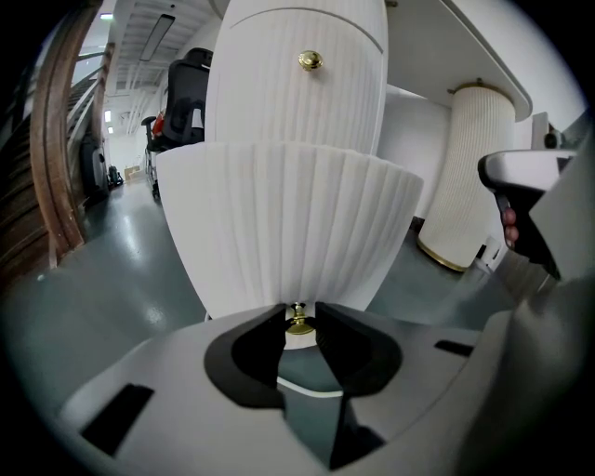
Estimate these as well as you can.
Operator: what is distance of point x=271, y=223 to the camera
Reply in plain English.
Robot: The camera is separated from point x=271, y=223 by 77 mm.
Operator: How far is the small brass knob near x=299, y=322 from where the picture was taken? Reply in plain English.
Robot: The small brass knob near x=299, y=322 sits 100 mm from the camera.
Operator: Given point x=284, y=294 and point x=317, y=218, return the one farther from the camera. Reply in plain English.
Robot: Measured from the camera, the farther of point x=284, y=294 and point x=317, y=218 is point x=284, y=294.
Operator: which one is more distant point x=261, y=255 or point x=229, y=171
Reply in plain English.
Robot: Of point x=261, y=255 and point x=229, y=171, the one farther from the camera is point x=261, y=255.
